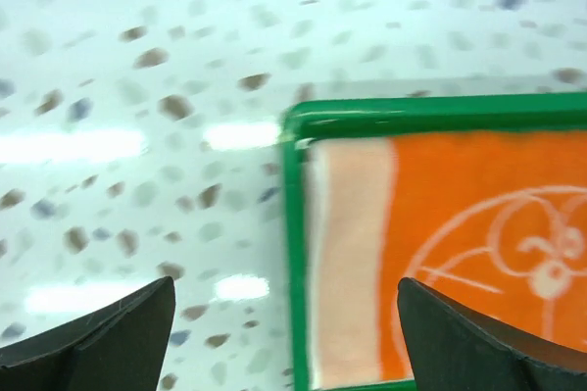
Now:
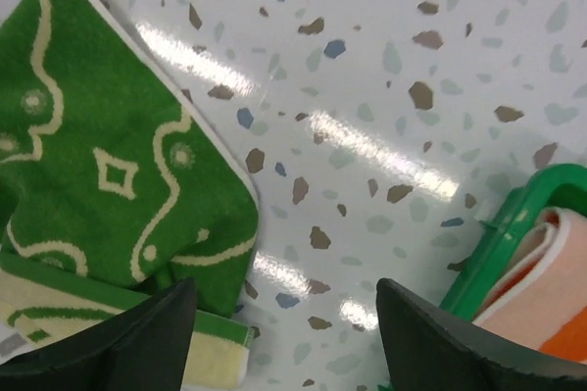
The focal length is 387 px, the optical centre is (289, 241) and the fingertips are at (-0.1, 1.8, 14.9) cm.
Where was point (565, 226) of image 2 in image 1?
[322, 155]
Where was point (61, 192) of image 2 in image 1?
out of view
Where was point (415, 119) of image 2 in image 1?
[182, 128]
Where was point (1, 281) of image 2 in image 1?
out of view
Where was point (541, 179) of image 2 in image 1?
[289, 124]
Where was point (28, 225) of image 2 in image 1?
out of view
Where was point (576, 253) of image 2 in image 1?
[345, 171]
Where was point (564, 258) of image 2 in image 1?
[337, 181]
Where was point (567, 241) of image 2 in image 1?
[331, 166]
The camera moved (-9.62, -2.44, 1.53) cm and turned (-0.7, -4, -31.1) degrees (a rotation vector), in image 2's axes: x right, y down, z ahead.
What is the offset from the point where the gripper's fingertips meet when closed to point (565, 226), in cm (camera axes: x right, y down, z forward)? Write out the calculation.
Same point in image 1: (322, 155)
Lens distortion: small
Without the rotation = (322, 155) rotated by (0.7, 4, 31.1) degrees = (390, 186)
Parallax in x = 390 − 565 = -175 px
Pixels from centre = 390 − 289 = 101 px
Depth = (focal length × move right − pixels from centre × move ahead) ÷ parallax = (387 × (-9.62) − 101 × 1.53) ÷ (-175) = (-3722.94 − 154.53) ÷ (-175) = -3877.47 ÷ (-175) = 22.2 cm
Right of the camera ≈ 16.1 cm
Down from the camera ≈ -0.8 cm
From the fingertips = (right, down, depth) − fingertips = (16.1, -0.8, 22.2) − (-0.1, 1.8, 14.9) = (16.2, -2.6, 7.3) cm
If I closed now, would that point be between the fingertips? no
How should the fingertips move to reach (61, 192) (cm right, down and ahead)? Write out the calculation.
Same point in image 1: out of view, so can't triangulate
Depth by eye ≈ 30.2 cm
Right of the camera ≈ -18.0 cm
Down from the camera ≈ -3.8 cm
From the fingertips = (right, down, depth) − fingertips = (-18.0, -3.8, 30.2) − (-0.1, 1.8, 14.9) = (-17.9, -5.6, 15.3) cm
If I closed now, would that point be between the fingertips? no
